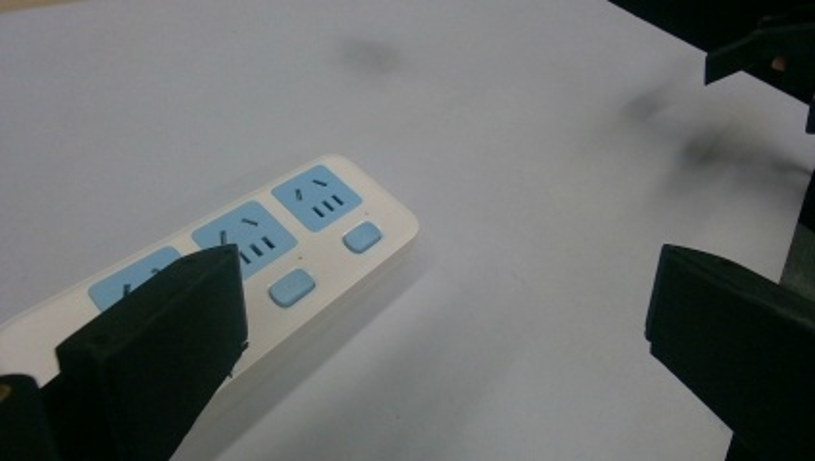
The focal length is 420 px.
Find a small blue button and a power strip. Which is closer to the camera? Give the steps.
Small blue button: pixel (295, 285), depth ≈ 18.0 cm
Power strip: pixel (318, 227), depth ≈ 20.1 cm
Comparison: 18.0 < 20.1
Answer: small blue button
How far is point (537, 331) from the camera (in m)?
0.227
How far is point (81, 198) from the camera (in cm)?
21.7
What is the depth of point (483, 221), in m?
0.266
